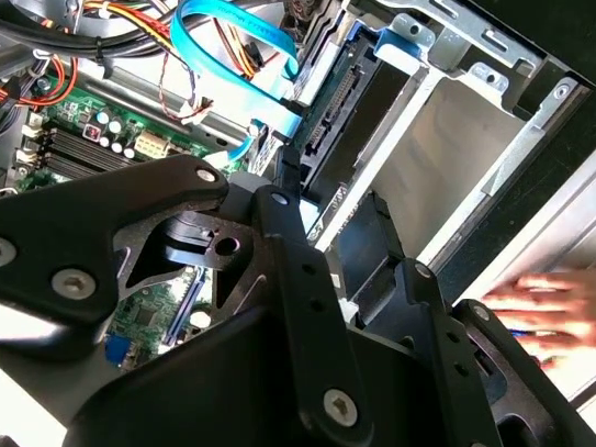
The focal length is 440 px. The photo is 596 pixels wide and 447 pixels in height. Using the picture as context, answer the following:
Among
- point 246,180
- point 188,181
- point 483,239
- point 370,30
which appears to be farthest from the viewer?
point 483,239

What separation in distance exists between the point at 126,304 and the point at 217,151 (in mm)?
176

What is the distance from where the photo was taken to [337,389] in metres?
0.07

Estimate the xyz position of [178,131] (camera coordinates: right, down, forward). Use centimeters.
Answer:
(-8.9, -6.8, 32.2)

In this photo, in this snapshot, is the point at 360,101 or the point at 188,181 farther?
the point at 360,101

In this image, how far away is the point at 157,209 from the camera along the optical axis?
0.09 metres

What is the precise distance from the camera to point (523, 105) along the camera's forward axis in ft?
0.52

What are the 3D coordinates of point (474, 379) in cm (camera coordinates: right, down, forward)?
(3.5, 3.1, 8.5)

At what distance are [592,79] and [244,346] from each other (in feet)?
0.50

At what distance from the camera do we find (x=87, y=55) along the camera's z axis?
0.25 metres

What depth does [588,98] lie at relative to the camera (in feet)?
0.50

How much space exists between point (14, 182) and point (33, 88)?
8.2 centimetres

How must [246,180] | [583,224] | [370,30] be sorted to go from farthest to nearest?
[583,224] > [370,30] > [246,180]

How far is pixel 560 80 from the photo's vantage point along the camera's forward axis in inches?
6.14

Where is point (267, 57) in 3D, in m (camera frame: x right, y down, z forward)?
(-0.021, -0.111, 0.291)

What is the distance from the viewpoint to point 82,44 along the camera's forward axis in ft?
0.79

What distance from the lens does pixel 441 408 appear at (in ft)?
0.25

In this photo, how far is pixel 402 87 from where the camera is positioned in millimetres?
170

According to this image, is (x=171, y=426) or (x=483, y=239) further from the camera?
(x=483, y=239)

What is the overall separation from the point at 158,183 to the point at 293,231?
33 mm

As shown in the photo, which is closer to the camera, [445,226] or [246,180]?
[246,180]

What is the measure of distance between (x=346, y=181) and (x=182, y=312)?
26.8 centimetres

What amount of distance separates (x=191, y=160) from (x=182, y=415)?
2.69 inches
